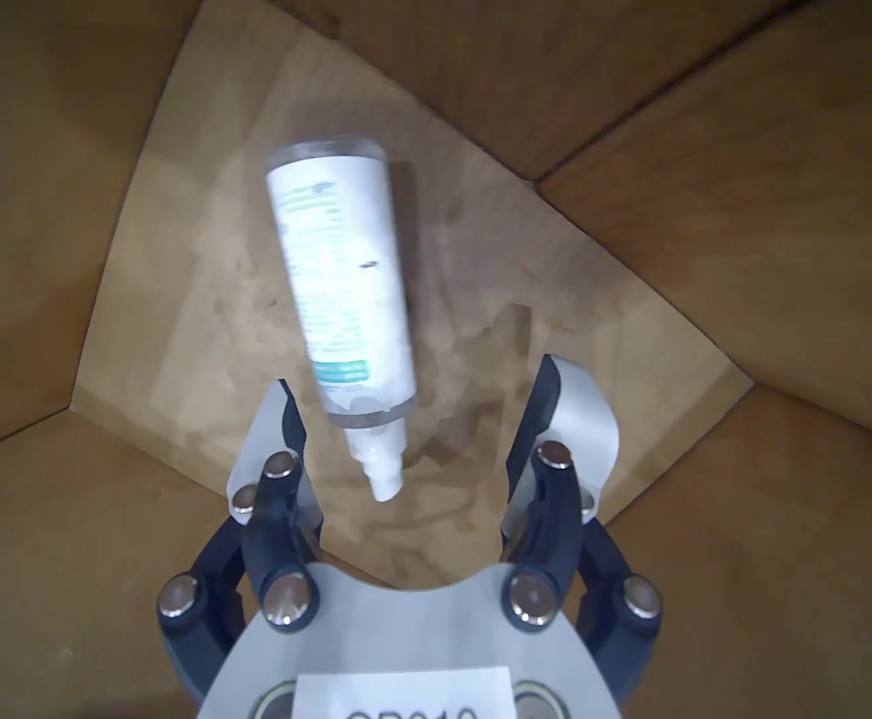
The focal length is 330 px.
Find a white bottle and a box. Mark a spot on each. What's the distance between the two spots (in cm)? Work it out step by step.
White bottle: at (340, 272), depth ≈ 9.9 cm
Box: at (682, 101), depth ≈ 5.3 cm
Difference in the image plane ≈ 7.4 cm
Depth difference = 9.9 - 5.3 = 4.6 cm
Straight-line distance = √(difference in the image plane² + depth difference²) = √(7.4² + 4.6²) = 8.7 cm
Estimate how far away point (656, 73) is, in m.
0.05
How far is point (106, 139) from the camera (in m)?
0.12
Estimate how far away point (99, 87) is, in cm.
10.1
